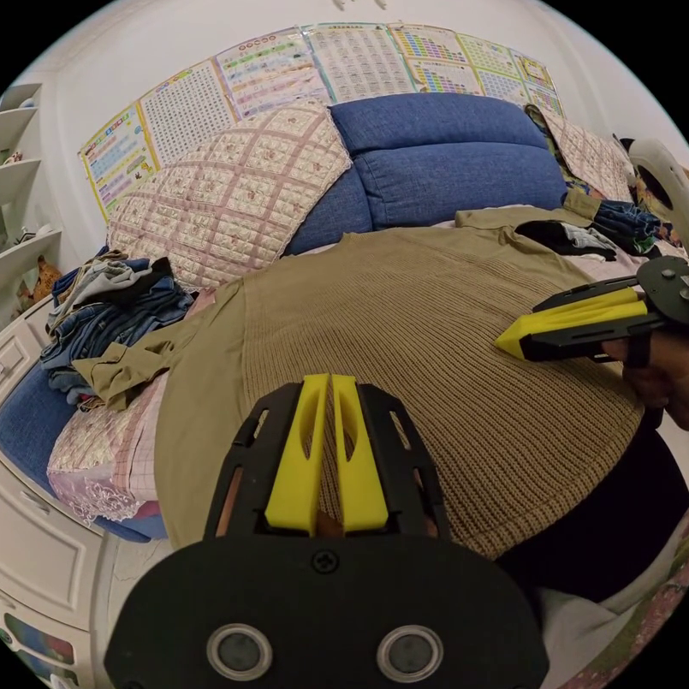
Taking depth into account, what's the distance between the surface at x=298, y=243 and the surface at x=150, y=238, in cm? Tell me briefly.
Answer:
About 98.8 centimeters apart.
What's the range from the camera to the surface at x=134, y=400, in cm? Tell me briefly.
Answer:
Maybe 63.8 centimeters.
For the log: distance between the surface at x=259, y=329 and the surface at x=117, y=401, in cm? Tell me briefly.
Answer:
Straight line: 59.6 centimeters.
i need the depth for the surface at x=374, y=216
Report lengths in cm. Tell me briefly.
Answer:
The surface at x=374, y=216 sits about 131.9 centimeters away.
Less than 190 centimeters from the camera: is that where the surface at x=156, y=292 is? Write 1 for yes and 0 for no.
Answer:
1
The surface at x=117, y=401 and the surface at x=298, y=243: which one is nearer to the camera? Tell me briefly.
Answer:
The surface at x=117, y=401 is closest.
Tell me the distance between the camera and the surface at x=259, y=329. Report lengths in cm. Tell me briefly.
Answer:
65.9 centimeters, roughly.
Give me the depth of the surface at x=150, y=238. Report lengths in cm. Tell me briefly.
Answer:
115.8 centimeters or so.
